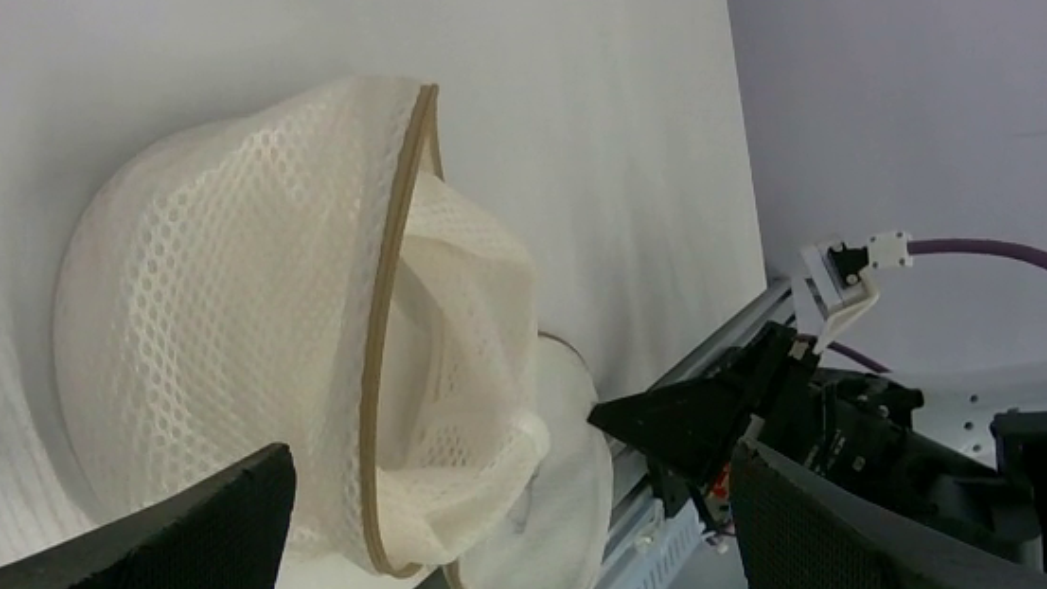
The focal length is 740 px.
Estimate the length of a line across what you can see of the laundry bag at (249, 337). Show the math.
Actual size ≈ 16.5 cm
Edge pixels: (55, 354), (534, 313)
Size in the image = √((534 - 55)² + (354 - 313)²) = 481 px
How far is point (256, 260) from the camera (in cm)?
22.3
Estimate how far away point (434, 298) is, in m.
0.29
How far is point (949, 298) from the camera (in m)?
0.74
